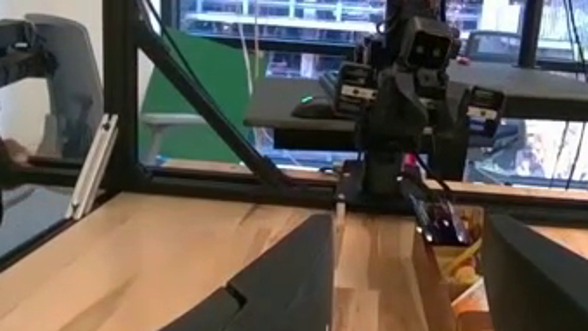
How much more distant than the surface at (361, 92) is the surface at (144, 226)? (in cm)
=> 10.8 cm
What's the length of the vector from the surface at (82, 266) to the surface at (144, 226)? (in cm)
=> 11.4 cm
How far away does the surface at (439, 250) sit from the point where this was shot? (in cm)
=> 54.0 cm
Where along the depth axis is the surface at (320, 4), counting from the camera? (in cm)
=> 326.3 cm
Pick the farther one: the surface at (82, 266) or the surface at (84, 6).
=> the surface at (84, 6)
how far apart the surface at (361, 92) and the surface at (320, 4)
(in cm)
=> 281.2 cm
